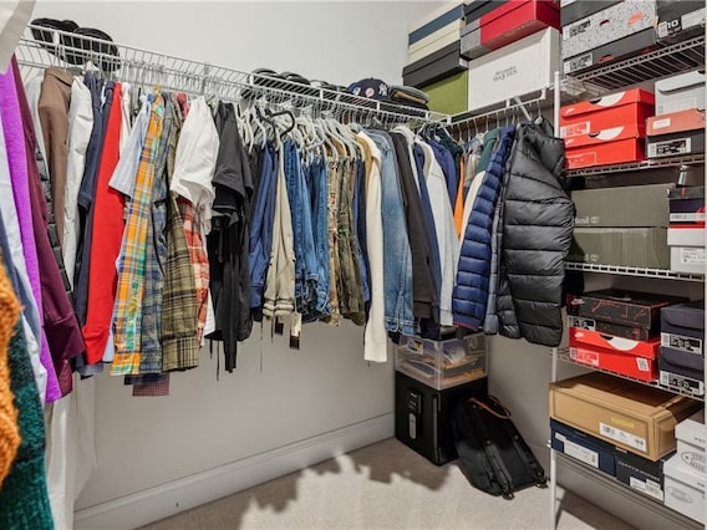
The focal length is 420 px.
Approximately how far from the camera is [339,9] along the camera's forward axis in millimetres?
2160

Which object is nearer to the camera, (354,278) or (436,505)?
(354,278)

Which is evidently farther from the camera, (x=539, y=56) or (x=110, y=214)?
(x=539, y=56)

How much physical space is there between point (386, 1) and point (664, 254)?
1.94 m

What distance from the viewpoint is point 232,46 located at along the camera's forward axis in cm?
185

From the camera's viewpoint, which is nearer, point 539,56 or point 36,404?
point 36,404

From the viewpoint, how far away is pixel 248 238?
4.33 ft

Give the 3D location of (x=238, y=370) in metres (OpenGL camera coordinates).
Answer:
(-0.54, -0.49, -1.94)

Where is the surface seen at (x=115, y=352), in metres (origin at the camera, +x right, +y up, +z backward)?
(-0.62, -0.23, -1.09)

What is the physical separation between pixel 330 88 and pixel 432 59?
757 mm

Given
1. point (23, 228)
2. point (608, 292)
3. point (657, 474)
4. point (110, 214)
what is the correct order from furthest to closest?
point (608, 292), point (657, 474), point (110, 214), point (23, 228)

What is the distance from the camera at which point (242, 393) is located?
196cm

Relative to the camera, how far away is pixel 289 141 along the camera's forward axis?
4.80ft

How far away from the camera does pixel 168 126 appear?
1218 mm

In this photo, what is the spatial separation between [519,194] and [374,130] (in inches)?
25.2

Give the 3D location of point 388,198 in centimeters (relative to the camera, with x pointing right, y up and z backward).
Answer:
(13, 25, -156)

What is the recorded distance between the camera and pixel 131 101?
4.05 feet

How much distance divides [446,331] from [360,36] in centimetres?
164

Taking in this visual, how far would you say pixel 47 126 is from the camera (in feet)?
3.51

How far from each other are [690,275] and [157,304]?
1577mm

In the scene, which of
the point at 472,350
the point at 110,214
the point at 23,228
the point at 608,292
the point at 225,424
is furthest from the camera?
the point at 472,350

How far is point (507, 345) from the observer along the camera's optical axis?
225 cm

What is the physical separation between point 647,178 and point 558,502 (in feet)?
4.76
